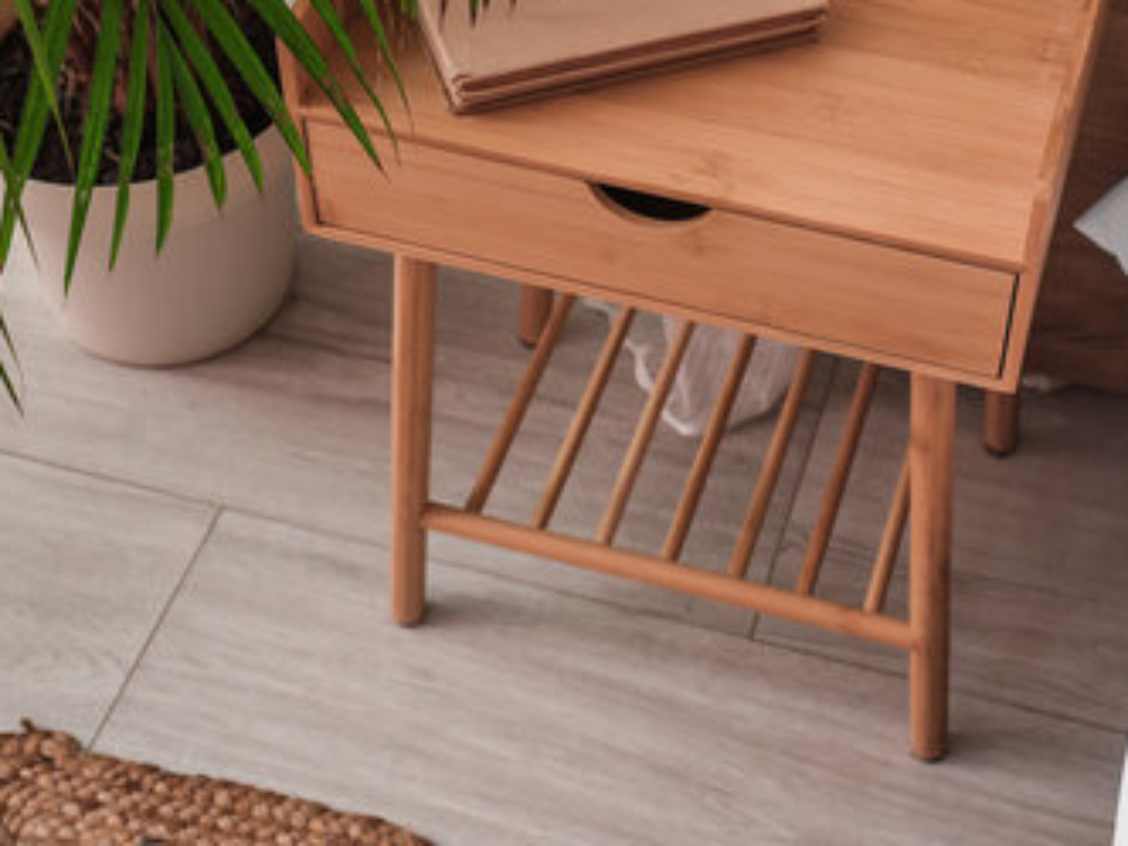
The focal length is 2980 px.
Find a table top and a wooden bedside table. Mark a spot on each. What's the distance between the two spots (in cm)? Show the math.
Table top: pixel (888, 49), depth ≈ 149.8 cm
Wooden bedside table: pixel (766, 174), depth ≈ 143.9 cm
Offset in the image plane ≈ 9.0 cm
Depth offset = 149.8 - 143.9 = 5.9 cm
Total distance = sqrt(offset in the image plane^2 + depth offset^2) = sqrt(9.0^2 + 5.9^2) = 10.8 cm
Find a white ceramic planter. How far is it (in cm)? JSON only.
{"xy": [174, 276], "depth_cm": 186.1}
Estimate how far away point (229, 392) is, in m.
1.924
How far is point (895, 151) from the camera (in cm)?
144.8
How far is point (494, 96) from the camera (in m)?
1.456
